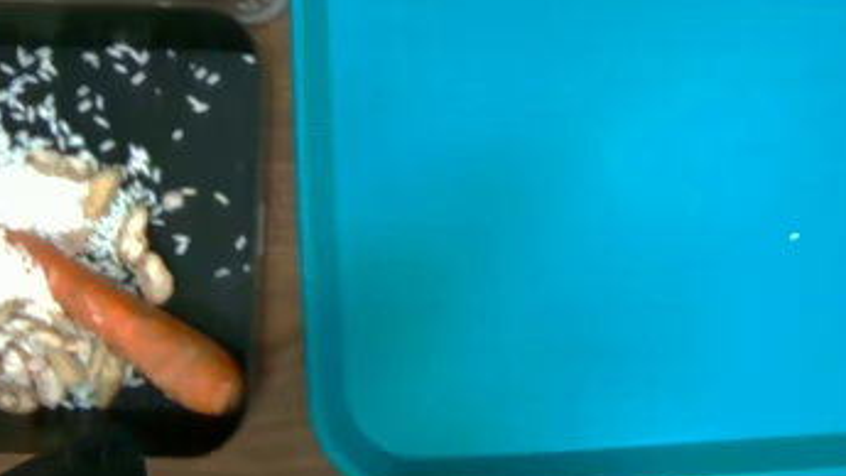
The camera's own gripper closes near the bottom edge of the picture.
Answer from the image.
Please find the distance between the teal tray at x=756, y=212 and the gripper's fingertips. roughly 29.7 centimetres
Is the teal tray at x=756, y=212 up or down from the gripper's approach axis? down
